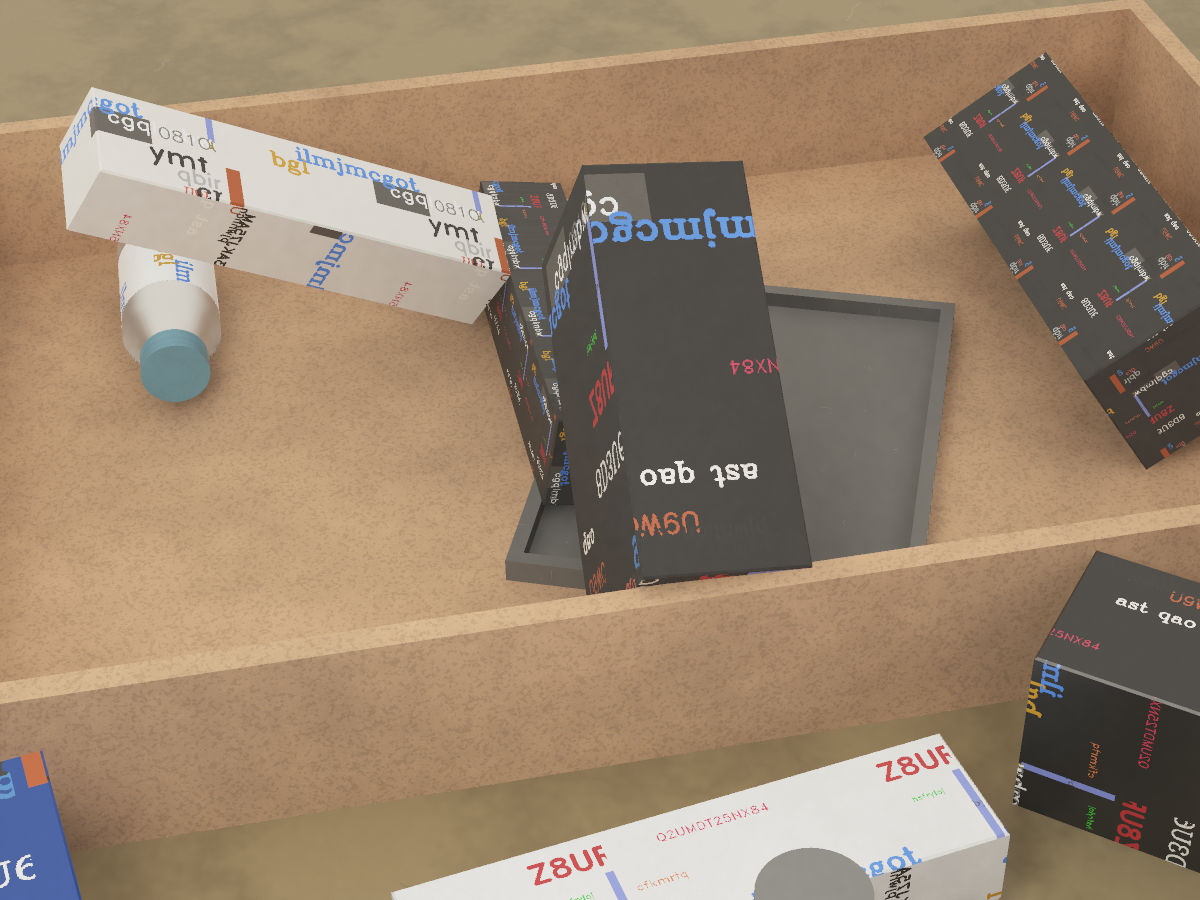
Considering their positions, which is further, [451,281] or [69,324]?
[69,324]

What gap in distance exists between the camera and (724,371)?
78.1 cm

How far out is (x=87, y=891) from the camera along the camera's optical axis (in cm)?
74.8

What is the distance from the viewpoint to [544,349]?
90.6 cm

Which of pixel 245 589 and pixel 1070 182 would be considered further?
pixel 1070 182

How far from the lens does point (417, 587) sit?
0.866 m

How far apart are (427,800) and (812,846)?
150mm

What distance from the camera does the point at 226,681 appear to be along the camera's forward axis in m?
0.729

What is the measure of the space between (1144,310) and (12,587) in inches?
18.60

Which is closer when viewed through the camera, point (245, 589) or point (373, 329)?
point (245, 589)

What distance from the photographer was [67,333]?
3.318 feet

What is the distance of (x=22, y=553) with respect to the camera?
0.886 meters

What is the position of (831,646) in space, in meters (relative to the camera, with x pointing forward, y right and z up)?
(0.778, 0.083, -0.071)

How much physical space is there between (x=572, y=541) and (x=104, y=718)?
0.226 m

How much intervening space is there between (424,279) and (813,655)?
0.268m

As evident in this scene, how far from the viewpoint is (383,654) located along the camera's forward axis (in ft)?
2.414

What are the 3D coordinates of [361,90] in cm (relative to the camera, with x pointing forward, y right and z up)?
(104.4, -11.5, 17.4)
